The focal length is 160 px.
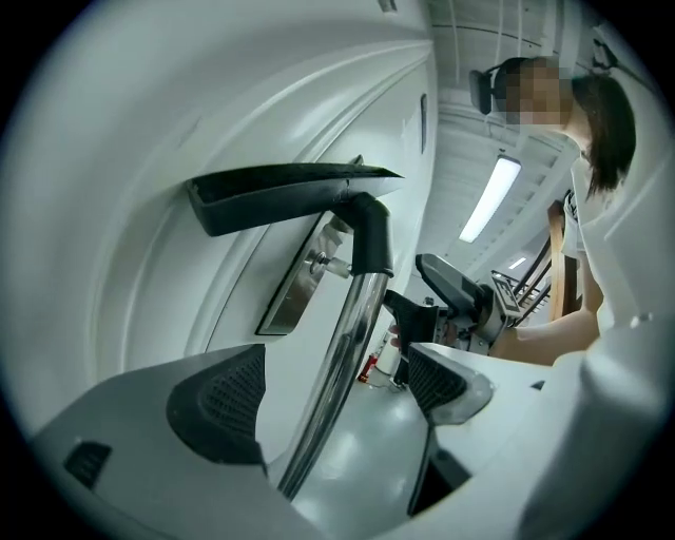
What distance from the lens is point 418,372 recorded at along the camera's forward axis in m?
0.092

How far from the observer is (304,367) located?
1.211 feet

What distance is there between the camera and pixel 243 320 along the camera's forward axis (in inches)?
6.63

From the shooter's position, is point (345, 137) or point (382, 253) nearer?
point (382, 253)

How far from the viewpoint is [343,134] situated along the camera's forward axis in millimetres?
190

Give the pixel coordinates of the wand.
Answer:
[343, 360]

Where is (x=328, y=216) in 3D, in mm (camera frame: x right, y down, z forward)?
(-13, -75, 223)

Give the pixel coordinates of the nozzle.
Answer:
(286, 195)

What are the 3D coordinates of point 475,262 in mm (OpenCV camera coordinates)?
(2538, -124, 2419)

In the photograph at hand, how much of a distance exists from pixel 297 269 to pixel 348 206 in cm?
10.8

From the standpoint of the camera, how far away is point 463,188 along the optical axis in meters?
1.417

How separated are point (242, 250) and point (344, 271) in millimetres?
136

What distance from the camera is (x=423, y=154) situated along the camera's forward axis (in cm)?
68.1

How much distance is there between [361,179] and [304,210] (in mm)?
70

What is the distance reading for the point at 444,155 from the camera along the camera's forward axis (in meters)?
1.223

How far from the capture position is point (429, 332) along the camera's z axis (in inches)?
7.85

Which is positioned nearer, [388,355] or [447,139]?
[447,139]

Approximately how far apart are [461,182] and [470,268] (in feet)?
6.626

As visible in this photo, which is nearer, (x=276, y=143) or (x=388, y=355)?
(x=276, y=143)
